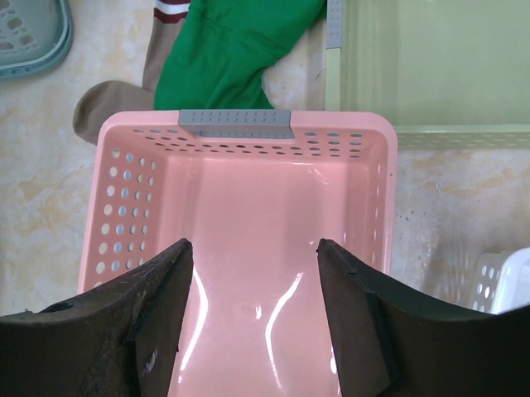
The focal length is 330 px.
<question>Must the end effector translate rightward to align with the light blue container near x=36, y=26?</question>
<answer>no</answer>
<question>How far the fingers are from the pink tray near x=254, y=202?</question>
<answer>The separation between the fingertips and the pink tray measures 5.8 inches.</answer>
<question>how far do the fingers have to go forward to get to the light blue container</question>
<answer>Moving straight along its axis, the tool tip reaches the level of the light blue container after 12.2 inches.</answer>
